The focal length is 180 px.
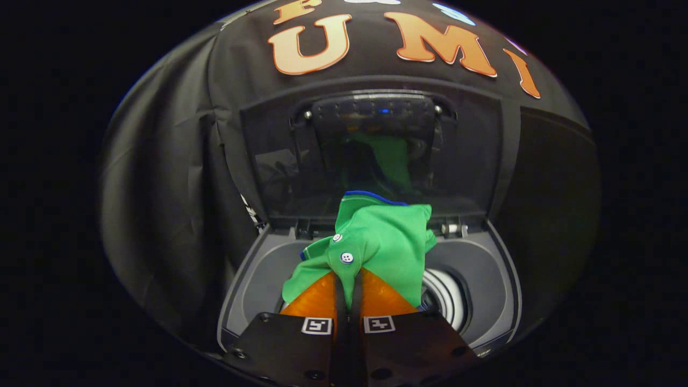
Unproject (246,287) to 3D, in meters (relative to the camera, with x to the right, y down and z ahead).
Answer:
(-0.126, 0.123, 0.166)

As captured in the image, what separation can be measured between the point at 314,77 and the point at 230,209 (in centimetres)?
67.7

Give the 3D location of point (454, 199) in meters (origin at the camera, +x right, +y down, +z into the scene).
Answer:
(0.146, -0.001, 0.211)

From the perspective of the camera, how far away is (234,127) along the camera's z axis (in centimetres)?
53.1

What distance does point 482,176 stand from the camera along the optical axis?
18.5 cm

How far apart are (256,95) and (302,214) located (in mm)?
634

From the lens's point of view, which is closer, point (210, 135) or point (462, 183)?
point (462, 183)

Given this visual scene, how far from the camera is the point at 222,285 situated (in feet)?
1.741

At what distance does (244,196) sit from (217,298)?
1.776 ft

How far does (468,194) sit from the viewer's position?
204 millimetres

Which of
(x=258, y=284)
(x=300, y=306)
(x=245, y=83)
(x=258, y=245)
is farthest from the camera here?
(x=245, y=83)

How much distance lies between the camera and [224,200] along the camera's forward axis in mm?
605

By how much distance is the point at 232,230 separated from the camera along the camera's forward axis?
65.6cm

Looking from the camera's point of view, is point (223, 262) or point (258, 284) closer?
point (258, 284)

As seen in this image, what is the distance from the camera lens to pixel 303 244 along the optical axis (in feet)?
0.752

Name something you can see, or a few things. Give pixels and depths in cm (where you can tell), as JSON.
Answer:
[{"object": "shirt", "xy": [376, 242]}, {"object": "drum", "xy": [449, 295]}, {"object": "washing machine", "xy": [252, 279], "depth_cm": 17.9}, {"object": "lid", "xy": [371, 156]}]

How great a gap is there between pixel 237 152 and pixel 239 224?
14.47 inches

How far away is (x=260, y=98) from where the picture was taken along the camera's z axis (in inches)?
20.18
